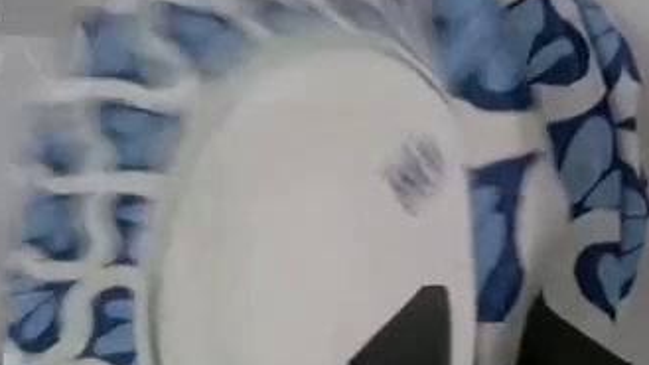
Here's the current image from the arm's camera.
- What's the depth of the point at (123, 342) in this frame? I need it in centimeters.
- About 21.4 centimeters.
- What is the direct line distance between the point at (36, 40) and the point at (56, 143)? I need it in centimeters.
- It's about 14.9 centimeters.
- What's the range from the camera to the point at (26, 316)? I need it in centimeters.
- Approximately 21.2 centimeters.
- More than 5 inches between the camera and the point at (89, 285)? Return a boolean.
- true
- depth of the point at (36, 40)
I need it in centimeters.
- It's 34.6 centimeters away.
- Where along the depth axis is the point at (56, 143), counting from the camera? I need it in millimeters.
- 223 millimeters, roughly.
